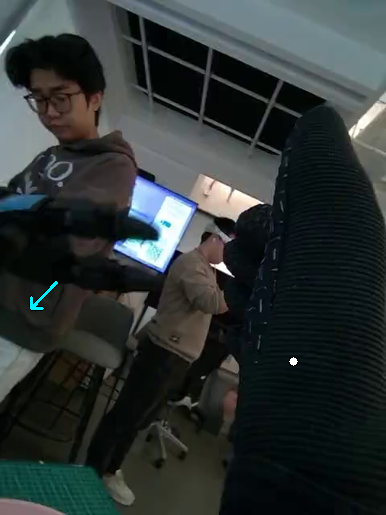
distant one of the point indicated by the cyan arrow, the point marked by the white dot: point indicated by the cyan arrow
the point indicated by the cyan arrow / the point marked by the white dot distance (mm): 769
